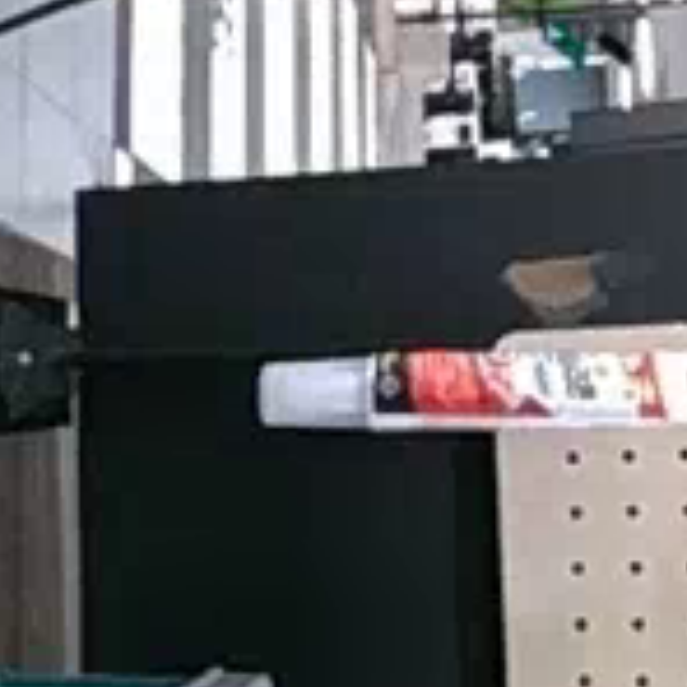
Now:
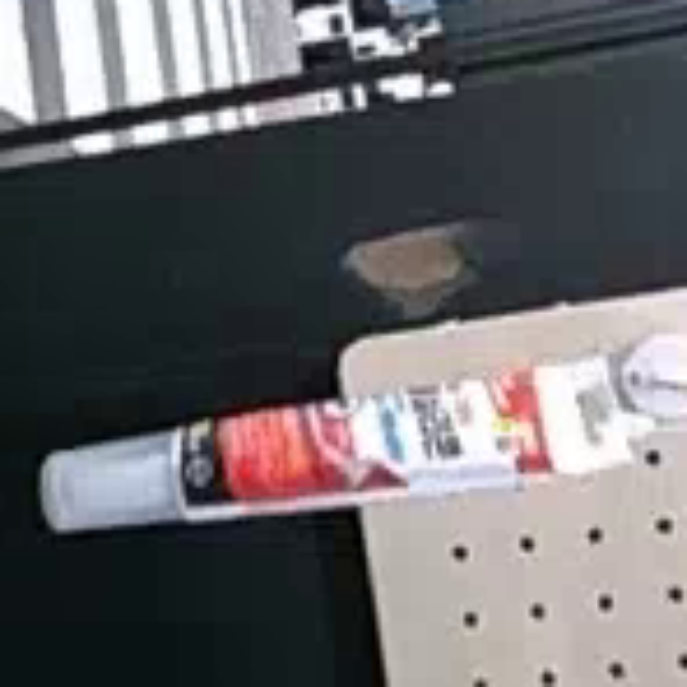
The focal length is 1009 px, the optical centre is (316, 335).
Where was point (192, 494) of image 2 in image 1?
[381, 404]
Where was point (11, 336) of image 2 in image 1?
[226, 308]
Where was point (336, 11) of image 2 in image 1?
[466, 121]
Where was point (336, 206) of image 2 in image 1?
[502, 229]
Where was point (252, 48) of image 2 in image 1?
[381, 147]
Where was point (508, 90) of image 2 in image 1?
[649, 154]
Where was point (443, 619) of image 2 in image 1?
[556, 564]
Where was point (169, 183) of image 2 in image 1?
[367, 201]
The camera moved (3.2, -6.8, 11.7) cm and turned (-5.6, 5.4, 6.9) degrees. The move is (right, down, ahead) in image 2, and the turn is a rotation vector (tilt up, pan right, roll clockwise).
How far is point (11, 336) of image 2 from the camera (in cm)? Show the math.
Same point in image 1: (226, 308)
Lens distortion: small
Corrected for the turn = (226, 308) rotated by (5.6, -5.4, -6.9) degrees = (120, 225)
Parallax in y = 225 - 336 = -111 px
Pixels from centre = 225 - 335 = -110 px
Depth = (focal length * move down - pixels from centre * move ahead) / parallax = (1009 * (-6.8) - (-110) * 11.7) / (-111) = (-6861.2 - (-1287)) / (-111) = -5574.2 / (-111) = 50.2 cm
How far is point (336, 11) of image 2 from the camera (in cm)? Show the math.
Same point in image 1: (466, 121)
Lens distortion: small
Corrected for the turn = (466, 121) rotated by (5.6, -5.4, -6.9) degrees = (340, 7)
Parallax in x = 340 - 336 = 4 px, too small to triangulate
Depth ~ 606.6 cm
